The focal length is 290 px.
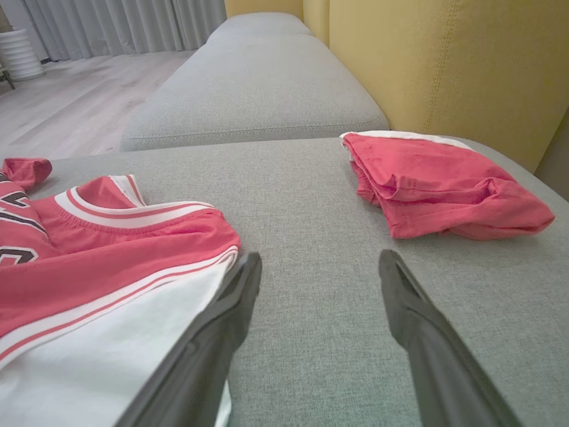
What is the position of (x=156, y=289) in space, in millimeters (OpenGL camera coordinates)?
(-82, -49, -193)

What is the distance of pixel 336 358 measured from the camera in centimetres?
16.5

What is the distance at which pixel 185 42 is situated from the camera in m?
3.311

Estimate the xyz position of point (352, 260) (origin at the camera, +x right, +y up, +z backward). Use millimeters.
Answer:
(53, -37, -220)

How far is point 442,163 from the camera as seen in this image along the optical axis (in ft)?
0.822

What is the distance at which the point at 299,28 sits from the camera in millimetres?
1567

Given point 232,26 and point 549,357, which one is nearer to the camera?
point 549,357

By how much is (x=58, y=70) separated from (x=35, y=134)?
70.29 inches

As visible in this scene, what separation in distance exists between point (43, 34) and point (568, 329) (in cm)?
446.6

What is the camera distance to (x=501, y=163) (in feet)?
1.207

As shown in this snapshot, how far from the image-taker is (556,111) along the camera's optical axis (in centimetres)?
49.4

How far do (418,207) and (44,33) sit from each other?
4.335 metres

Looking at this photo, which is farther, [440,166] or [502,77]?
[502,77]

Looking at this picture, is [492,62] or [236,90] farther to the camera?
[236,90]

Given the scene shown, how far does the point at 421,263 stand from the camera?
0.215m

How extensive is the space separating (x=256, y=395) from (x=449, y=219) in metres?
0.178

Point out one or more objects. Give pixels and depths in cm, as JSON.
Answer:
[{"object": "mustard-yellow upholstered backrest", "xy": [469, 59], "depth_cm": 45.0}, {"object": "white ribbed cylinder", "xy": [19, 53], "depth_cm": 259.7}]

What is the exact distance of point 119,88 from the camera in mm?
2211
